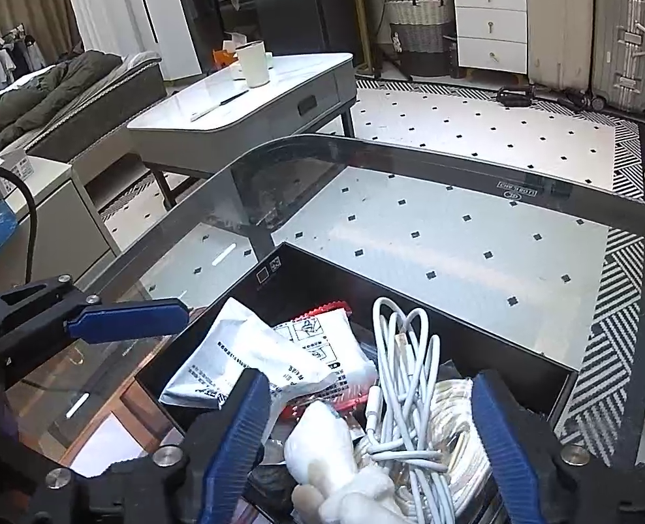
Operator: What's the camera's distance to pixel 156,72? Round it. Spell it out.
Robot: One hundred sixty-six centimetres.
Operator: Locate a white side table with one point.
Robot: 247,107
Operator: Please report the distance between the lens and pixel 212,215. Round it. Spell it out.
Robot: Forty-eight centimetres.
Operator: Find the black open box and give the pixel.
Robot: 299,276
